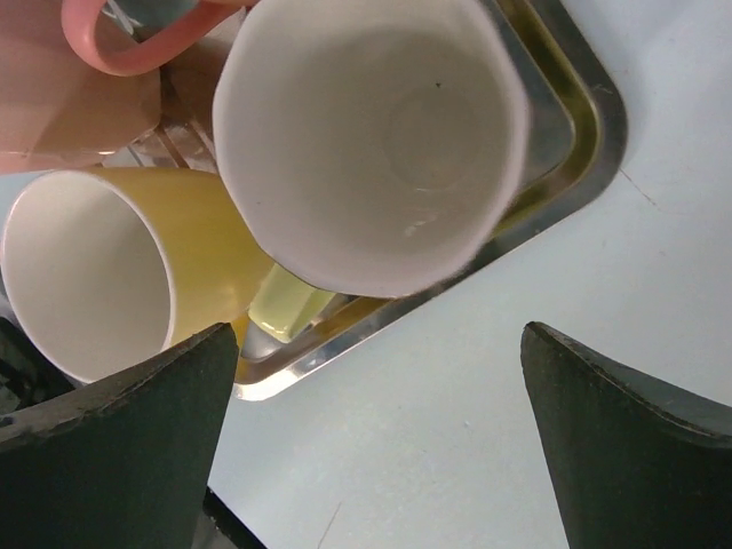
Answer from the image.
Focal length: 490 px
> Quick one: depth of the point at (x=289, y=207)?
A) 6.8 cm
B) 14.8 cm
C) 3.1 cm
B
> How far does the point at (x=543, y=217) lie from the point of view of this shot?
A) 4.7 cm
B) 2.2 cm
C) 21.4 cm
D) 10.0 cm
C
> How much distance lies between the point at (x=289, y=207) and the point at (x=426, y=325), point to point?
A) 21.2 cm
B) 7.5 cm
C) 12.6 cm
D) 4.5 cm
C
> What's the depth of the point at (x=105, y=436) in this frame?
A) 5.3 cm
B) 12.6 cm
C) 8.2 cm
C
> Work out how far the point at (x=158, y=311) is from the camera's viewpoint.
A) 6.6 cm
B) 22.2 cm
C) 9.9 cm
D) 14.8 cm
B
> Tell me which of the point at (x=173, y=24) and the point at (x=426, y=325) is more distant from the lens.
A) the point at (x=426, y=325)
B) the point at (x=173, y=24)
A
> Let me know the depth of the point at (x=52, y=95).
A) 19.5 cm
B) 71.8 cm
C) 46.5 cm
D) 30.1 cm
A
